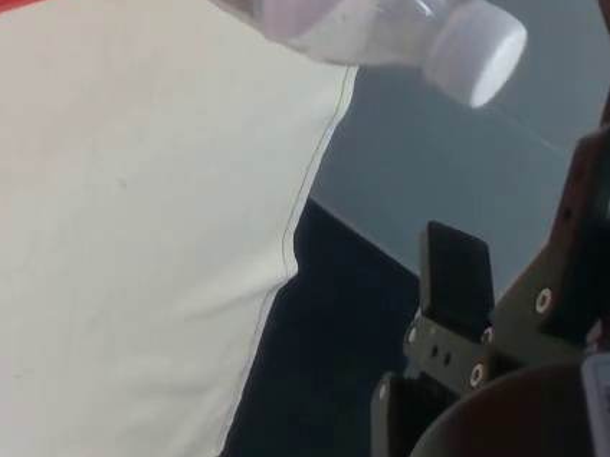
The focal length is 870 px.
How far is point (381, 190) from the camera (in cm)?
140.0
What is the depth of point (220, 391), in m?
1.019
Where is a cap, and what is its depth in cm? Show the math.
Position in the image: (478, 49)
Endpoints: (449, 94), (504, 10)
Size in the image = √((504 - 449)² + (94 - 10)²) = 100 px
True size ≈ 3.2 cm
Distance = focal length × true size / size in the image = 870 × 3.2 / 100 = 27.8 cm
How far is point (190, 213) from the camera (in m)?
0.690
